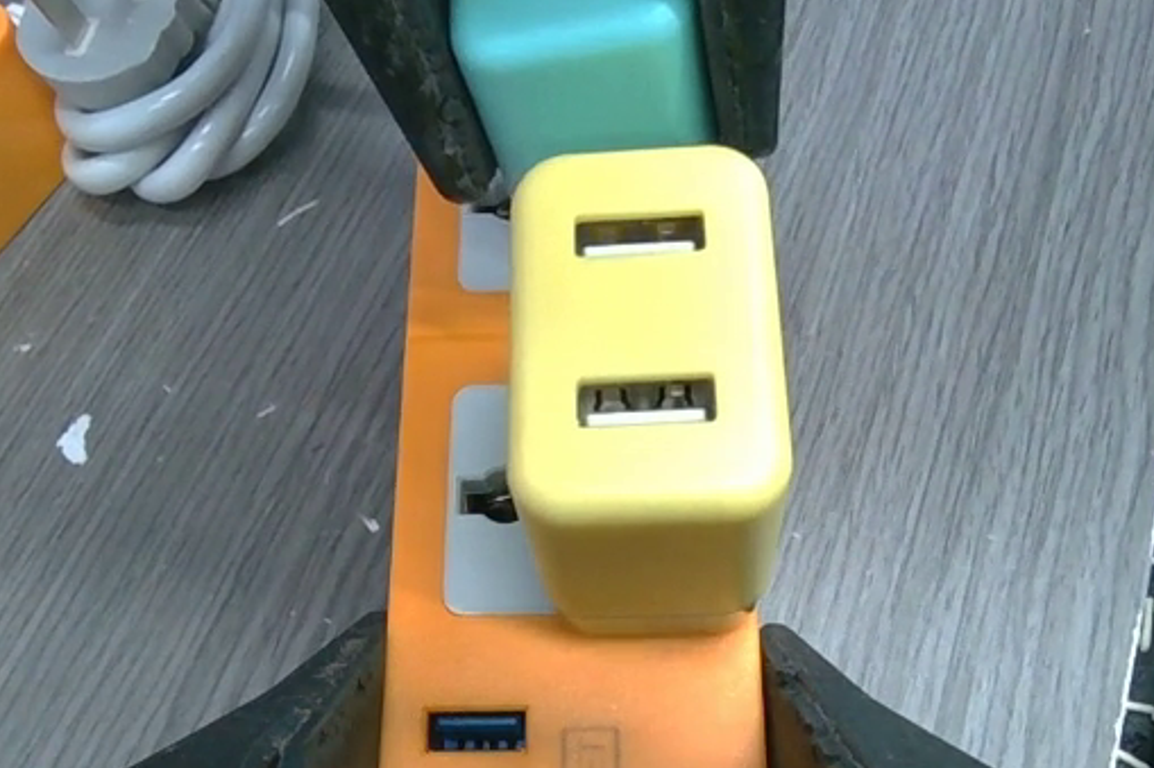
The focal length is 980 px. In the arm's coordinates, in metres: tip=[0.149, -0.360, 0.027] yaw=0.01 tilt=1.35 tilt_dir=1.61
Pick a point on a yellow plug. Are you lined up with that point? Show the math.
Yellow plug: at (647, 316)
Going straight down, the gripper lands at: (572, 645)
Error right in the picture ≈ 0.014 m
Error up in the picture ≈ 0.007 m
Picture right, in the arm's axes = (cos(yaw), sin(yaw)) = (cos(0.01), sin(0.01)) = (1.000, 0.010)
Picture up, in the arm's axes = (-sin(yaw), cos(yaw)) = (-0.010, 1.000)
Move = error right × picture right + error up × picture up = 0.014 × (1.000, 0.010) + 0.007 × (-0.010, 1.000) = (0.014, 0.007) m
New position = tip + move = (0.149, -0.360) + (0.014, 0.007) = (0.163, -0.353) m
Distance to move = √(0.014² + 0.007²) = 0.016 m
Lined up (within 0.02 m)? 0.016 < 0.02, so yes
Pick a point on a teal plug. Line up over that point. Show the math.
Teal plug: at (579, 46)
Going straight down, the gripper lands at: (572, 645)
Error right in the picture ≈ 0.008 m
Error up in the picture ≈ 0.033 m
Picture right, in the arm's axes = (cos(yaw), sin(yaw)) = (cos(0.01), sin(0.01)) = (1.000, 0.010)
Picture up, in the arm's axes = (-sin(yaw), cos(yaw)) = (-0.010, 1.000)
Move = error right × picture right + error up × picture up = 0.008 × (1.000, 0.010) + 0.033 × (-0.010, 1.000) = (0.008, 0.033) m
New position = tip + move = (0.149, -0.360) + (0.008, 0.033) = (0.157, -0.327) m
Distance to move = √(0.008² + 0.033²) = 0.034 m
Already lined up (within 0.02 m)? 0.034 ≥ 0.02, so no
